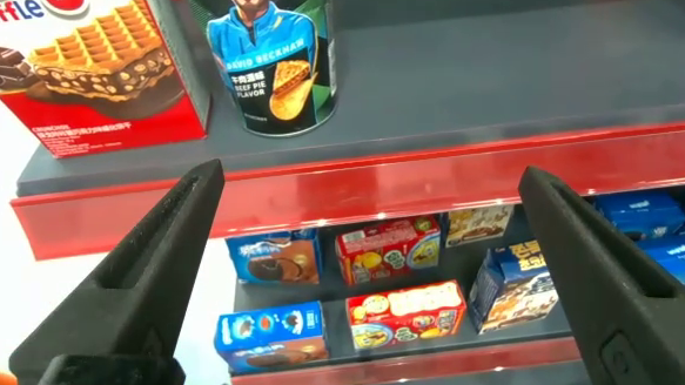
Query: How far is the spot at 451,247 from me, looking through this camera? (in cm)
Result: 62.2 centimeters
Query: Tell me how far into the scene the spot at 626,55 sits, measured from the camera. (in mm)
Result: 264 millimeters
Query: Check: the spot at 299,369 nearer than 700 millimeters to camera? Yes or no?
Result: Yes
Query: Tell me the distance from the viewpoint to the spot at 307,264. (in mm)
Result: 574 millimeters
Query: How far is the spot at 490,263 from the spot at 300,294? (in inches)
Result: 11.2 inches
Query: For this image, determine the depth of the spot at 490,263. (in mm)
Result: 450 millimeters
